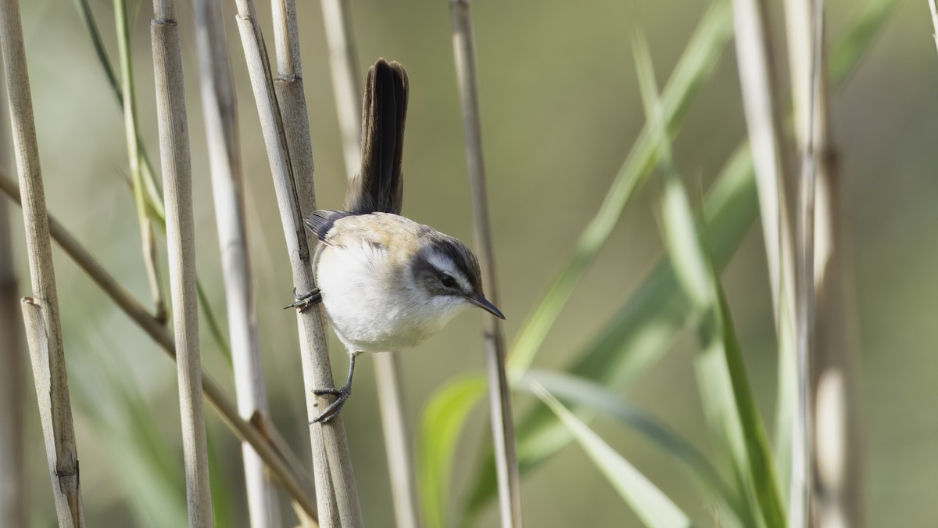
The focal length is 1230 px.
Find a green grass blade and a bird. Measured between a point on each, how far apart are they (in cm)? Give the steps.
Green grass blade: at (635, 324), depth: about 44.0 cm
Bird: at (385, 250), depth: about 45.9 cm
Offset in the image plane: about 9.5 cm
Depth offset = 45.9 - 44.0 = 1.9 cm
Distance = sqrt(offset in the image plane^2 + depth offset^2) = sqrt(9.5^2 + 1.9^2) = 9.7 cm
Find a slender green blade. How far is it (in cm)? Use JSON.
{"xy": [714, 327], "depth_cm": 40.0}
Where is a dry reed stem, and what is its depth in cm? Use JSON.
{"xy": [53, 417], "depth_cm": 35.4}
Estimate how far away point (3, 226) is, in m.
0.41
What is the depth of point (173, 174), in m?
0.36
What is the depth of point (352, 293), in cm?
43.7
